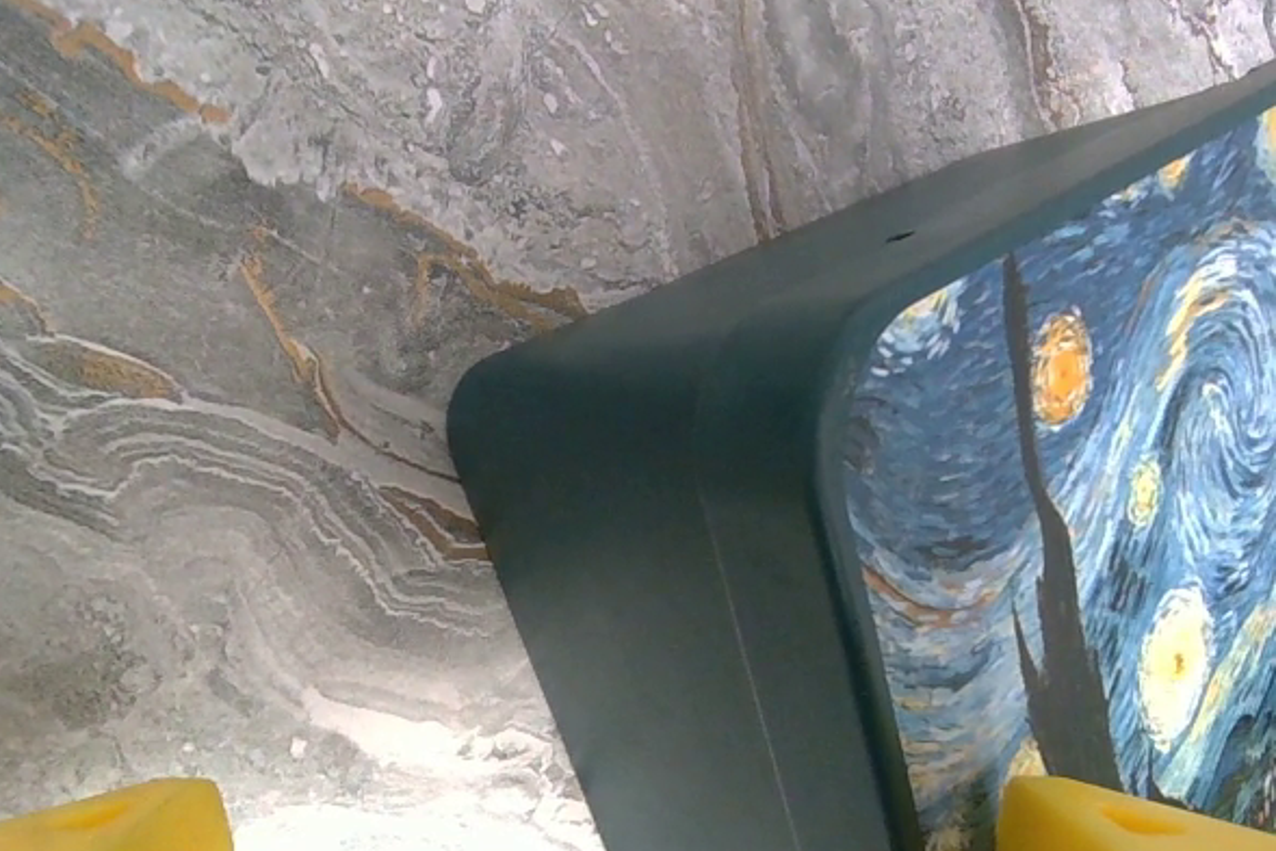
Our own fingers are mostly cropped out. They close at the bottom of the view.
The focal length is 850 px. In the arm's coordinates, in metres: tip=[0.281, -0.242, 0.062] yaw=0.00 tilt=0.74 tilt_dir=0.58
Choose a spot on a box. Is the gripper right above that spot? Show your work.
Box: pixel (713, 639)
Going straight down, the gripper lands at: (414, 715)
Offset right in the picture ≈ 0.009 m
Offset up in the picture ≈ 0.021 m
Picture right, in the arm's axes = (cos(yaw), sin(yaw)) = (cos(0.00), sin(0.00)) = (1.000, 0.000)
Picture up, in the arm's axes = (-sin(yaw), cos(yaw)) = (0.000, 1.000)
Move = offset right · picture right + offset up · picture up = 0.009 · (1.000, 0.000) + 0.021 · (0.000, 1.000) = (0.009, 0.021) m
Target = tip + move = (0.281, -0.242) + (0.009, 0.021) = (0.290, -0.221) m
Distance to move = √(0.009² + 0.021²) = 0.023 m
Lined up (within 0.02 m)? 0.023 ≥ 0.02, so no
